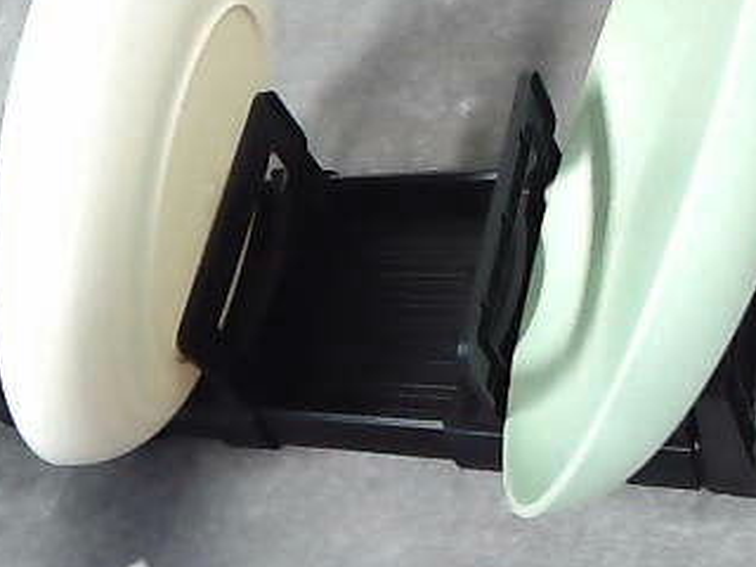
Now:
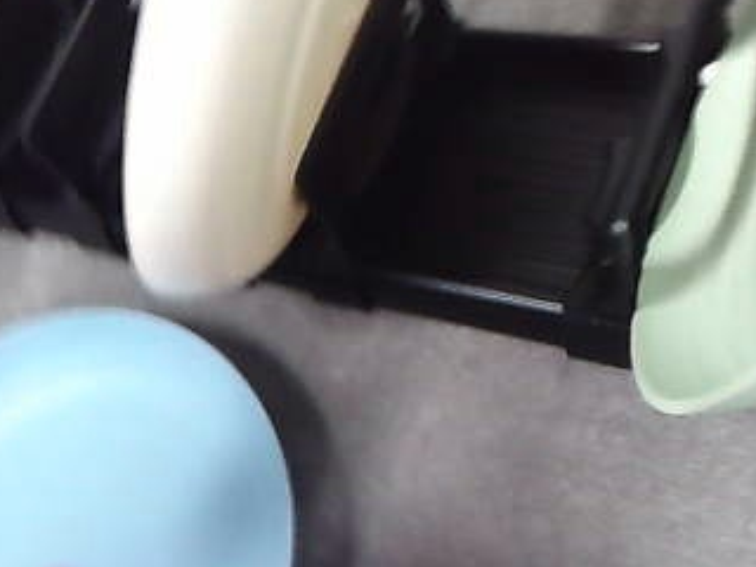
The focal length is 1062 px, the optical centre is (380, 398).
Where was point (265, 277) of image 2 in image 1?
[173, 431]
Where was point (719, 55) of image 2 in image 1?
[556, 176]
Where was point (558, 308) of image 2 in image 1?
[438, 425]
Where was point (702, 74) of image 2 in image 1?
[545, 195]
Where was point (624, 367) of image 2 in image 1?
[500, 470]
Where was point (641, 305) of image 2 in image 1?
[511, 412]
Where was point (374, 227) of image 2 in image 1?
[269, 371]
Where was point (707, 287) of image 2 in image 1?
[568, 388]
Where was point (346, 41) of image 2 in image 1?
[209, 212]
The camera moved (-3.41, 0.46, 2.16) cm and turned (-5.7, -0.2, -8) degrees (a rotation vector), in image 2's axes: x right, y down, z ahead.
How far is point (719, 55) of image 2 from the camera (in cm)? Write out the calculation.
In image 1: (556, 176)
Lens distortion: small
Without the rotation = (556, 176) rotated by (5.7, 0.2, 8) degrees = (602, 91)
Disparity in x = 602 - 719 = -117 px
Pixels from centre = 602 - 380 = 222 px
Depth = (focal length × move right - pixels from centre × move ahead) / disparity = (1062 × (-3.41) - 222 × 2.16) / (-117) = (-3621.42 - 479.52) / (-117) = -4100.94 / (-117) = 35.1 cm
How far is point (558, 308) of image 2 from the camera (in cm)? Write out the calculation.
In image 1: (438, 425)
Lens distortion: small
Without the rotation = (438, 425) rotated by (5.7, 0.2, 8) degrees = (445, 328)
Disparity in x = 445 - 558 = -113 px
Pixels from centre = 445 - 380 = 65 px
Depth = (focal length × move right - pixels from centre × move ahead) / disparity = (1062 × (-3.41) - 65 × 2.16) / (-113) = (-3621.42 - 140.4) / (-113) = -3761.82 / (-113) = 33.3 cm
